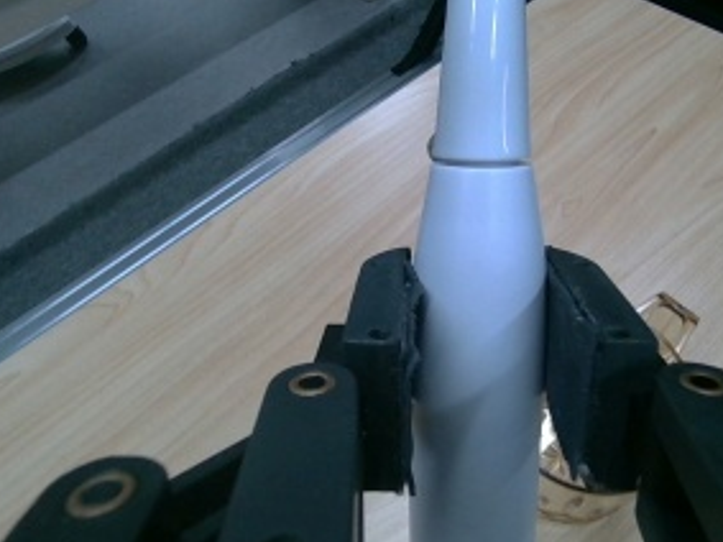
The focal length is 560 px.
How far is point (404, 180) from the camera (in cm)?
41.6
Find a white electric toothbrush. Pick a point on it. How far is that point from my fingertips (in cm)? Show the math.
Where the fingertips would meet: at (466, 300), depth ≈ 11.4 cm
White electric toothbrush: at (481, 267), depth ≈ 8.8 cm
Ahead = object depth - fingertip depth = 8.8 - 11.4 = -2.6 cm
Right of the fingertips ≈ 0.0 cm
Down from the fingertips ≈ -0.7 cm
Straight-line distance = √(ahead² + right² + down²) = √((-2.6)² + 0.0² + (-0.7)²) = 2.7 cm
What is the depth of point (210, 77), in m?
1.453
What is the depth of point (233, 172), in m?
1.271
